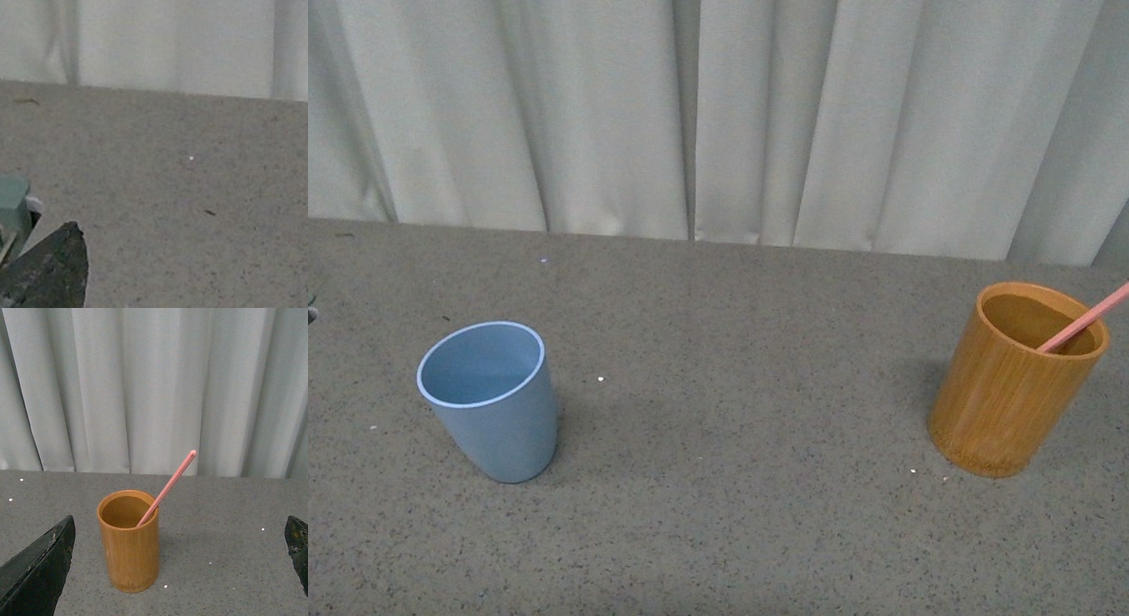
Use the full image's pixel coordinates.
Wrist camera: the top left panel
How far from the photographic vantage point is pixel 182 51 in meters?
0.635

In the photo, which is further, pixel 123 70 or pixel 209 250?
pixel 123 70

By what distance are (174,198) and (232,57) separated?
0.172 meters

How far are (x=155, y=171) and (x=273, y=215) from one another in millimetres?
116

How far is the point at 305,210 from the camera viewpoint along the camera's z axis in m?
0.505

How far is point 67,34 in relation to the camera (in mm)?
671

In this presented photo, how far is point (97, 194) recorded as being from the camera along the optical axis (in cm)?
54.4

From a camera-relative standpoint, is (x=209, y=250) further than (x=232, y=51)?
No

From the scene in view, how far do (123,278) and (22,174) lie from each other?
0.517ft

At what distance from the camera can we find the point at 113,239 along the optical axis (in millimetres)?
498

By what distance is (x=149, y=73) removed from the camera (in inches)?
26.07

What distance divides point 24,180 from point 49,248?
0.465 metres

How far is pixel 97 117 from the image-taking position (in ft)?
2.093

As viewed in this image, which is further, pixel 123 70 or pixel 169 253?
pixel 123 70

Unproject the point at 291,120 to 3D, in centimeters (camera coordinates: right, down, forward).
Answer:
(13.5, -3.3, 61.3)

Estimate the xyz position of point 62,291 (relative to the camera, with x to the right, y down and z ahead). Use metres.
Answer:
(-0.012, 0.019, 0.094)

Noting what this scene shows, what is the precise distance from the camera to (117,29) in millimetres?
639

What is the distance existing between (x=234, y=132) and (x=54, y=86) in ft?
0.675

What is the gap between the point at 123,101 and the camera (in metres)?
0.660

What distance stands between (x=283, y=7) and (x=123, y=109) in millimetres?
187

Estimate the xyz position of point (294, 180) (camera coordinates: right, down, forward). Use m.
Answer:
(0.122, 0.024, 0.539)
